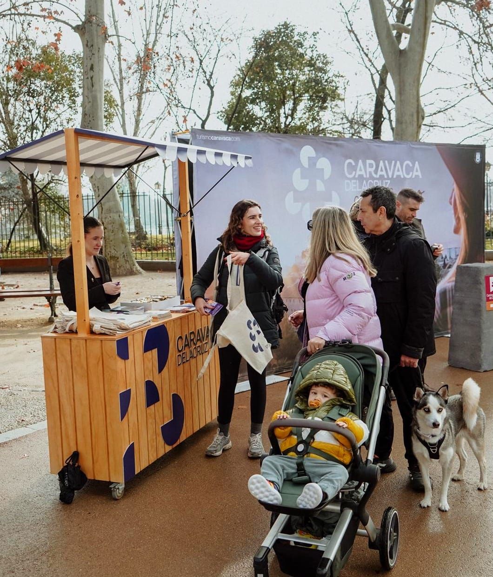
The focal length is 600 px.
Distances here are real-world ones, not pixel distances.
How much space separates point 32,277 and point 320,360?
18.5 m

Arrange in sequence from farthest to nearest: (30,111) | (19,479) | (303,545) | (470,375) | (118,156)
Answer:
(30,111) → (470,375) → (118,156) → (19,479) → (303,545)

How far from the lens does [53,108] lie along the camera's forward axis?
78.7 ft

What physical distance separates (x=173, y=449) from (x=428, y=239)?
5325 mm

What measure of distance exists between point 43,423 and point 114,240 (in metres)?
13.0

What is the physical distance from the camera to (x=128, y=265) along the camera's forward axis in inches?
739

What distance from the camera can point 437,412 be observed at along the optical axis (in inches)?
143

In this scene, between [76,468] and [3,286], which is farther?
[3,286]

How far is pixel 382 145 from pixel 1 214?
19045 millimetres

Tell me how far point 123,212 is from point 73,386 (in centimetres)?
1526

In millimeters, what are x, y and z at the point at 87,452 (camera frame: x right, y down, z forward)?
(-1076, 1105, 4043)

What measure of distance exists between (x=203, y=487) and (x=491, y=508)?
73.8 inches

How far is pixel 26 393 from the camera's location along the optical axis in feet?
21.5

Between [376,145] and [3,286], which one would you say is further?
[3,286]

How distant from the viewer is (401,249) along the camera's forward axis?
3.94 m

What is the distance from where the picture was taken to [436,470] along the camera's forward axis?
4375 millimetres

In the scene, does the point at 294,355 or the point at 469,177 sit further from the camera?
the point at 469,177

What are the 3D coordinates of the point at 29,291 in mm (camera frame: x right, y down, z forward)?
(-4151, 49, 11422)

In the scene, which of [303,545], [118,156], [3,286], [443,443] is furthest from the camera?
[3,286]

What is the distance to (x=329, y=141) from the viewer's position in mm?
7367

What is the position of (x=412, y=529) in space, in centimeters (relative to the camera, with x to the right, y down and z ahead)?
(97, 141, 349)

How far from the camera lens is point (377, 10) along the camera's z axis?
12828 mm

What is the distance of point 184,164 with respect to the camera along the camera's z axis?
5348 millimetres
